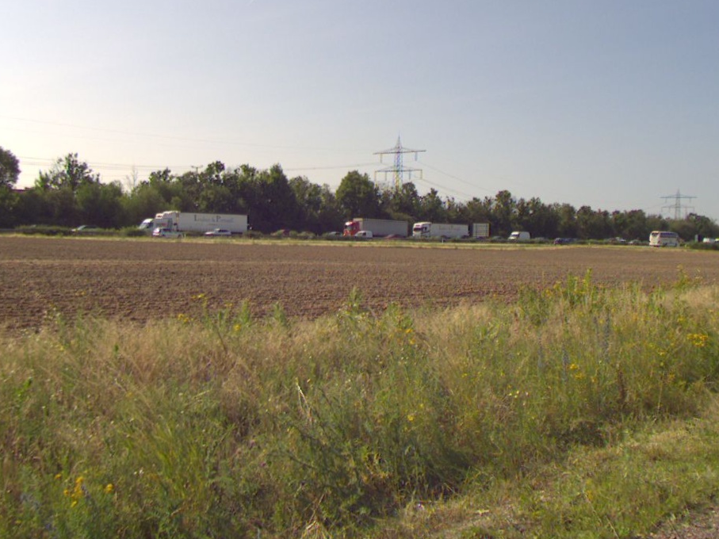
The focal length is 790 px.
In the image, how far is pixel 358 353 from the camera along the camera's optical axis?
737 centimetres

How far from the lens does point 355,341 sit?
7745mm

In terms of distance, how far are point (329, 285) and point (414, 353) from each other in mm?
10190

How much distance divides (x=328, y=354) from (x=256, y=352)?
26.5 inches

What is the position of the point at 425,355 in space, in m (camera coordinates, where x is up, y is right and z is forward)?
(-0.74, 0.57, 7.23)

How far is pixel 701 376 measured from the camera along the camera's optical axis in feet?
31.8

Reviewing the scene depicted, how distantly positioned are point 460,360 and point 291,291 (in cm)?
852

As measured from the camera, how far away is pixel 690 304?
12511 millimetres

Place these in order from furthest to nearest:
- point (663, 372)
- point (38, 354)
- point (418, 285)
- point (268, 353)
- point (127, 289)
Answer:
point (418, 285), point (127, 289), point (663, 372), point (268, 353), point (38, 354)

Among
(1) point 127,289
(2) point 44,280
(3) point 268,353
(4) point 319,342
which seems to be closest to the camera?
(3) point 268,353

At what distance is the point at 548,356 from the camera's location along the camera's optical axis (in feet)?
26.5

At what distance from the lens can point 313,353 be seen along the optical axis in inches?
275

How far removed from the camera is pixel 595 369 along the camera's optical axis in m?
7.89

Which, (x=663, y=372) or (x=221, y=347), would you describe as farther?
(x=663, y=372)

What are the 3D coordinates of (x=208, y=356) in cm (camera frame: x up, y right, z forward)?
(-73, -133, 682)

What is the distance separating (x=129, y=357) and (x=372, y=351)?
6.94 ft

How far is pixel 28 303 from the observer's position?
1154cm

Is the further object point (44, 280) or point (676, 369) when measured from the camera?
point (44, 280)

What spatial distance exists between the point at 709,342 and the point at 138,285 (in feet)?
33.4

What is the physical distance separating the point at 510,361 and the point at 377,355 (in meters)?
1.26

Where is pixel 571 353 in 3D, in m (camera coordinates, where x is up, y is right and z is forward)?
(-0.81, 2.12, 8.26)

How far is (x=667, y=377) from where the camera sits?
349 inches
